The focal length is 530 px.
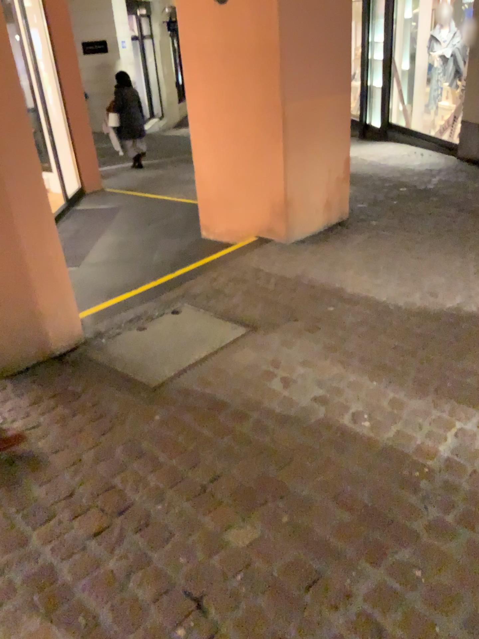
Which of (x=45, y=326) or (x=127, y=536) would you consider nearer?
(x=127, y=536)

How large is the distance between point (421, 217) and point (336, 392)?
117 inches

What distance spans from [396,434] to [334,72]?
3.16m

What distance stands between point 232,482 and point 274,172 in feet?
8.92

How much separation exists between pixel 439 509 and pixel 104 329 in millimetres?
1955

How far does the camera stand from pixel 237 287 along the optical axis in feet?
11.4

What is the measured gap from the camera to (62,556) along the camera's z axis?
1.60 meters

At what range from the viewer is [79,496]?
1.82 m

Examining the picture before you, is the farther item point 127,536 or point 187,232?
point 187,232

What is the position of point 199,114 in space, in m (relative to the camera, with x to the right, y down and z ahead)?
(-0.31, -1.59, 4.31)

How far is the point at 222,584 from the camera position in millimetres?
1513

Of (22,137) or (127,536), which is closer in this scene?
(127,536)

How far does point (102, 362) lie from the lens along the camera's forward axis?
2676 millimetres

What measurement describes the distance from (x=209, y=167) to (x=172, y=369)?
237 cm

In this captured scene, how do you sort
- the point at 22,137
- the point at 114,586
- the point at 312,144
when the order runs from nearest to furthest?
the point at 114,586
the point at 22,137
the point at 312,144

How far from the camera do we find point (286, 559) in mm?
1584

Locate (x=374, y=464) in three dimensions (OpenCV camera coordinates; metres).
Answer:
(0.49, 0.55, 1.95)

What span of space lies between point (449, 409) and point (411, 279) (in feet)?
4.74

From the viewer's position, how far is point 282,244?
13.8 ft

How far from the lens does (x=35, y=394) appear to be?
2.40 m

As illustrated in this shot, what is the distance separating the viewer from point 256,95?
3867 millimetres

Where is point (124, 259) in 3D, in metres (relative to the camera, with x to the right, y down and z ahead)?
(-0.95, -0.44, 4.46)

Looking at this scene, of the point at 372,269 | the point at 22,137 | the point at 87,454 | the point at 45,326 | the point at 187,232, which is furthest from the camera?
the point at 187,232
